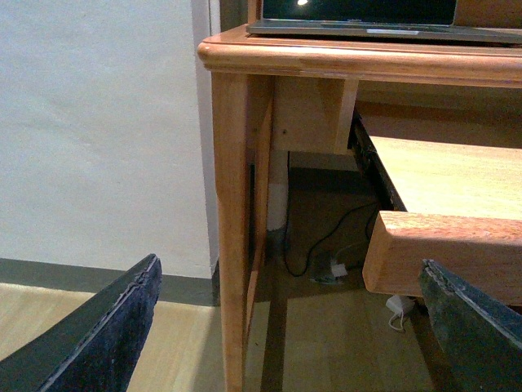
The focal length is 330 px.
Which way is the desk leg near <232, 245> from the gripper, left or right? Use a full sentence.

Relative to the end effector, the desk leg near <232, 245> falls on the left.

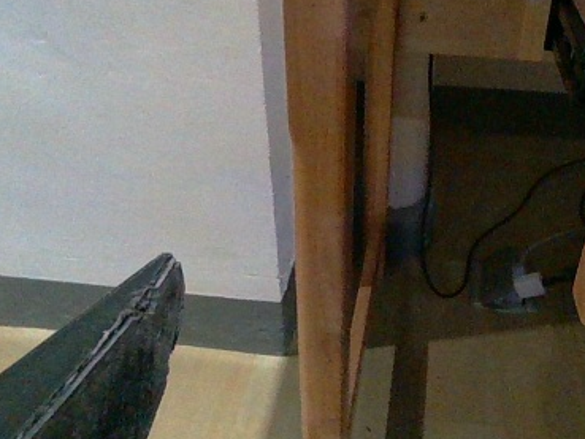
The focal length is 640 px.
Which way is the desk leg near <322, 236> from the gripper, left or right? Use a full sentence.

Relative to the end effector, the desk leg near <322, 236> falls on the left.

